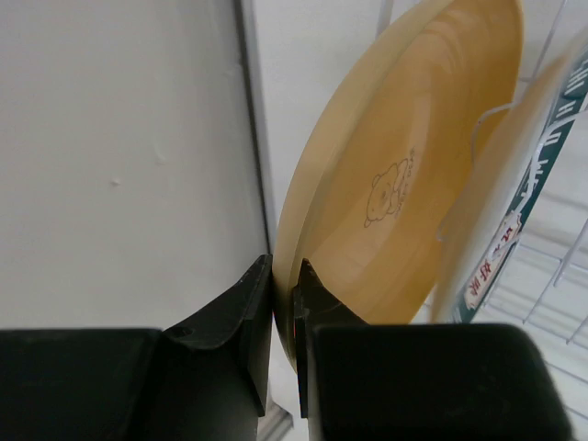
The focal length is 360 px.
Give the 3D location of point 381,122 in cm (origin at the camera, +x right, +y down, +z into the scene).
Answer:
(4.0, -4.9, 17.0)

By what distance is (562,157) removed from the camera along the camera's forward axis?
26.1cm

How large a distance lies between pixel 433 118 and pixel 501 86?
5.5 centimetres

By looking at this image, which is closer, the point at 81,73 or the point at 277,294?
the point at 277,294

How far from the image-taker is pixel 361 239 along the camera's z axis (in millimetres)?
197

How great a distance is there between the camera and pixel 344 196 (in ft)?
0.550

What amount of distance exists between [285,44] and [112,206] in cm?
25.2

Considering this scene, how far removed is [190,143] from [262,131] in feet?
0.303

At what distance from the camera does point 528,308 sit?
1.069 ft

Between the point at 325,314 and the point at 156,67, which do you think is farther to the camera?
the point at 156,67

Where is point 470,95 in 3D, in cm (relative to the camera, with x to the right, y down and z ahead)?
(10.4, -7.8, 21.3)

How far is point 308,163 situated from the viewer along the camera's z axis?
0.361 feet

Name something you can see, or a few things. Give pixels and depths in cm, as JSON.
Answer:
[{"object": "pale yellow plate", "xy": [395, 184], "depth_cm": 20.6}, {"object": "green-rimmed plate", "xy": [519, 202], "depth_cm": 21.0}]

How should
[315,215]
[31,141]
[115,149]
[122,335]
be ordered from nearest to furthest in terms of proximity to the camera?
[122,335] < [315,215] < [31,141] < [115,149]

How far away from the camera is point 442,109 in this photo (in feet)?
0.677

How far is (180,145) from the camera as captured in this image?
0.442 meters

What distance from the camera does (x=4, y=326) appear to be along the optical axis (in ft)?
1.088

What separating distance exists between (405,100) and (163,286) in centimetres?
39.7
